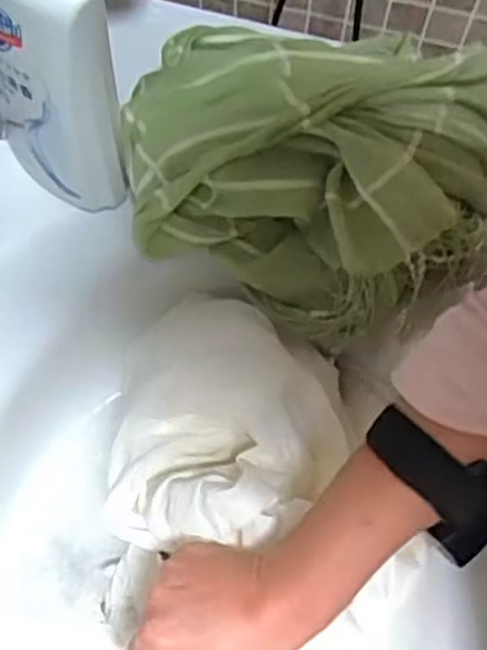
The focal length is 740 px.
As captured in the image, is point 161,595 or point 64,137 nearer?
point 161,595

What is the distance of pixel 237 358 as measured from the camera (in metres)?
0.519

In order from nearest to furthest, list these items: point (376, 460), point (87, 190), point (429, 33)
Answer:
point (376, 460), point (87, 190), point (429, 33)

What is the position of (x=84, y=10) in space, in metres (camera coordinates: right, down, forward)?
(-0.089, -0.175, 0.412)

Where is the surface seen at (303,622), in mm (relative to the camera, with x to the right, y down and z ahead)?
(31, 156, 385)

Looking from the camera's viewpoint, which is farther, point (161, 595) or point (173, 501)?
point (173, 501)

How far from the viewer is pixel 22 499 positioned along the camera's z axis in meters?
0.602

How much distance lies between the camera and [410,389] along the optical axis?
382 mm

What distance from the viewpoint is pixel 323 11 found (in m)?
0.801

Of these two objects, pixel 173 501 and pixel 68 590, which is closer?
pixel 173 501

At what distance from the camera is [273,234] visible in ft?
1.809

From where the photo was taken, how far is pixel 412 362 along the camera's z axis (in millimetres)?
388

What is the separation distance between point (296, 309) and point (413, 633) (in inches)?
9.41

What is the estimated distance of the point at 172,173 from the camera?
520 millimetres

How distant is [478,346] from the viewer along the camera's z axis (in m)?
0.362

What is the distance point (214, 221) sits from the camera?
1.809 feet

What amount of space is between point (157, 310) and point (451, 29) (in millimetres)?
449

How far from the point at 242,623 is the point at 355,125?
323 mm

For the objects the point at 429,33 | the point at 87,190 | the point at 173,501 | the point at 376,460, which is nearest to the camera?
the point at 376,460

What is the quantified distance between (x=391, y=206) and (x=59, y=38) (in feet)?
0.754

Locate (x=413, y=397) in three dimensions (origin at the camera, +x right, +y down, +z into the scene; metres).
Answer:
(0.087, 0.037, 0.380)

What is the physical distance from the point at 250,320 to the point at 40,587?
0.287m

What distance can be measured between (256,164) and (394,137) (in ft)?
0.315
